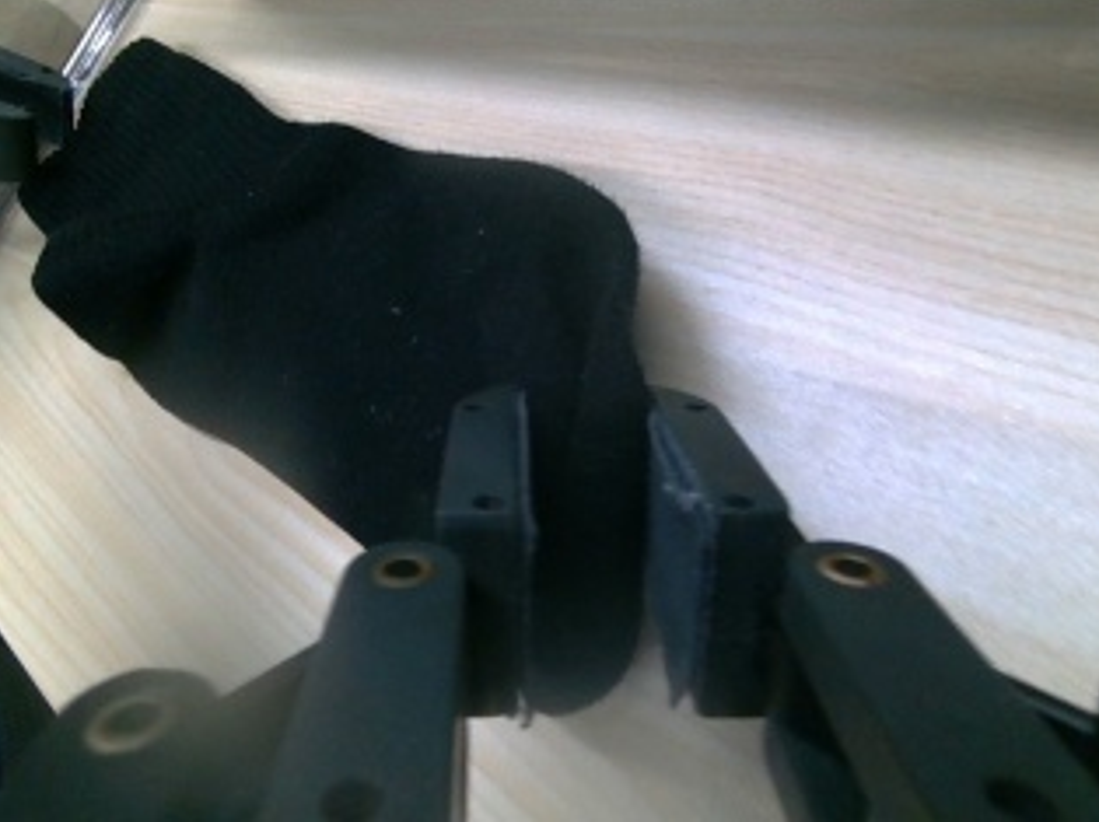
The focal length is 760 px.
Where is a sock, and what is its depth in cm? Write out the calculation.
Position in the image: (327, 278)
Opposite edges: (281, 473), (530, 167)
Apparent size = sqrt((530 - 281)^2 + (473 - 167)^2) = 395 px
Physical size: about 8.1 cm
Distance = focal length * physical size / apparent size = 760 * 8.1 / 395 = 15.6 cm
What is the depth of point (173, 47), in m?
0.256
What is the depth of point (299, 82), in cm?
21.0
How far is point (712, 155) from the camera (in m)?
0.136
